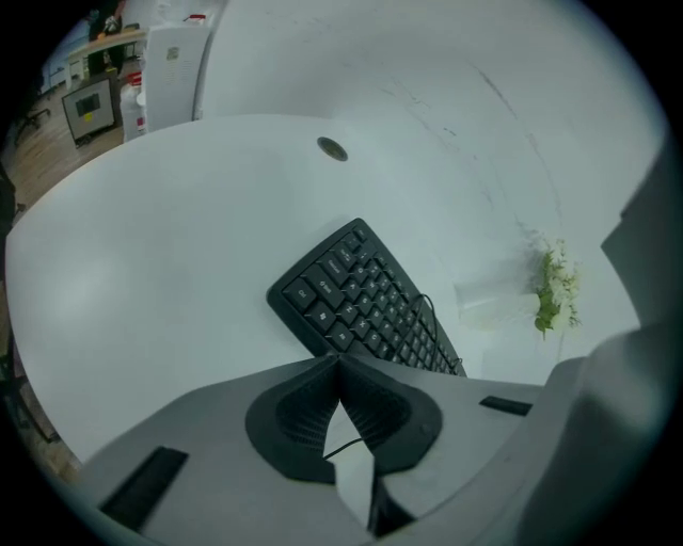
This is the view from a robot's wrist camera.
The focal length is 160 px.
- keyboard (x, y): [363, 303]
